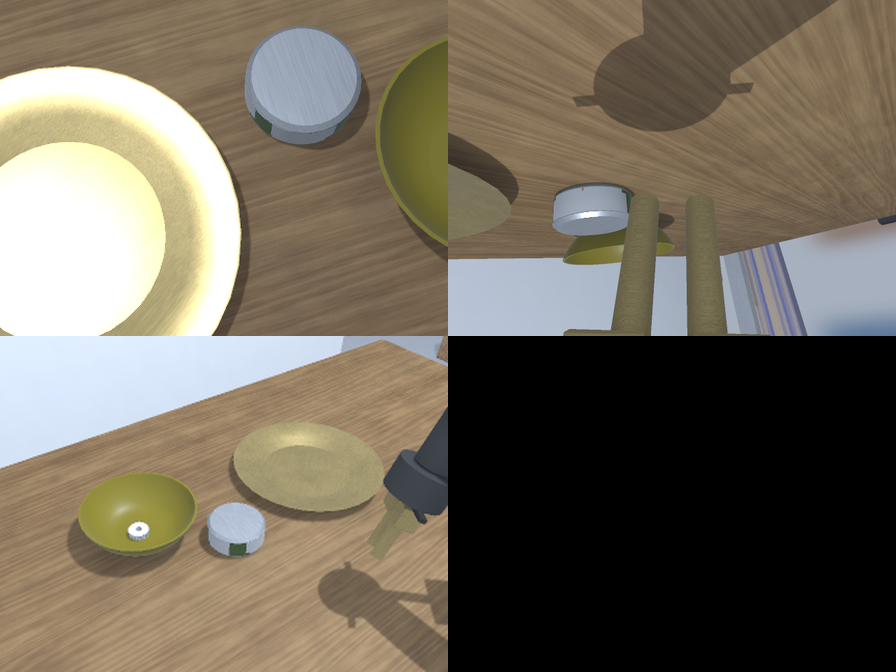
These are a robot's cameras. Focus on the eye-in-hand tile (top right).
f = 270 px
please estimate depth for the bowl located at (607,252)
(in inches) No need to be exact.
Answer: Estimated at 19 in.
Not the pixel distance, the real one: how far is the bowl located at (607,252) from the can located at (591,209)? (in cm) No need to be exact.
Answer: I'd say 25 cm.
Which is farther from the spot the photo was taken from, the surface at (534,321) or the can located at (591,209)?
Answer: The surface at (534,321).
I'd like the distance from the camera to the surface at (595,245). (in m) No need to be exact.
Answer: About 0.34 m from the camera.
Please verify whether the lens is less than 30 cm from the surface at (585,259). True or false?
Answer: false
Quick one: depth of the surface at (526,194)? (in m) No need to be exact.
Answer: 0.28 m from the camera.
